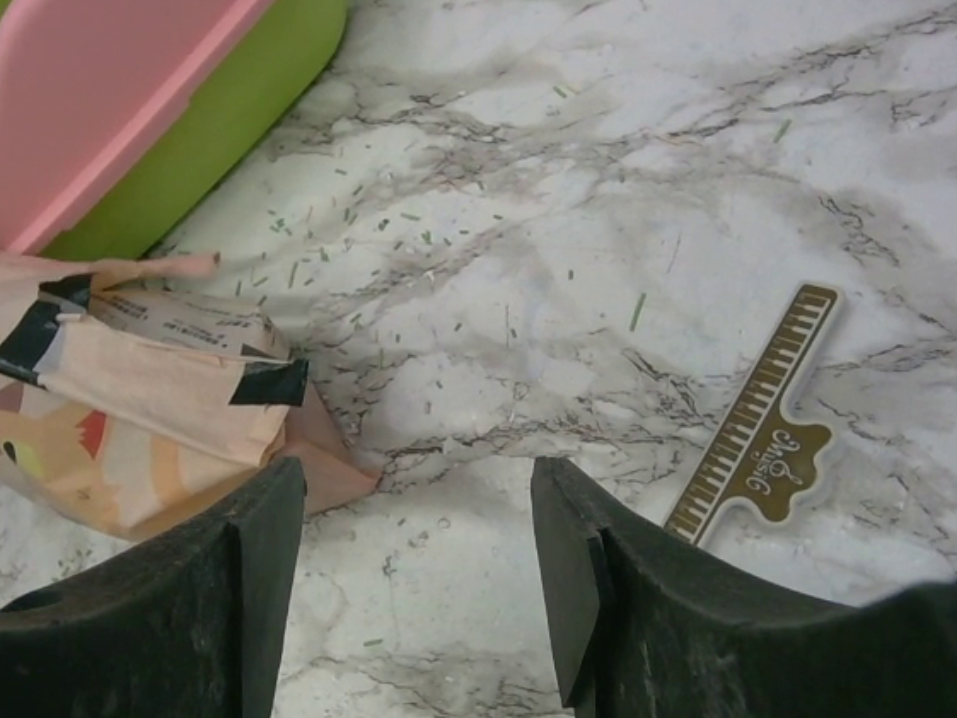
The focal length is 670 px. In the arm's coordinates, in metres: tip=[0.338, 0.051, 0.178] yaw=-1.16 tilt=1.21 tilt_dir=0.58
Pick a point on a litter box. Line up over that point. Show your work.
Litter box: pixel (101, 96)
Going straight down, the gripper lands at: (581, 525)
Offset right in the picture ~ -0.203 m
Offset up in the picture ~ 0.213 m
Picture right, in the arm's axes = (cos(yaw), sin(yaw)) = (cos(-1.16), sin(-1.16)) = (0.399, -0.917)
Picture up, in the arm's axes = (-sin(yaw), cos(yaw)) = (0.917, 0.399)
Move = offset right * picture right + offset up * picture up = -0.203 * (0.399, -0.917) + 0.213 * (0.917, 0.399) = (0.114, 0.271) m
Goal = tip + move = (0.338, 0.051) + (0.114, 0.271) = (0.452, 0.322) m
Distance to move = sqrt(0.114**2 + 0.271**2) = 0.294 m
Lined up to begin with (within 0.02 m)? 0.294 >= 0.02, so no
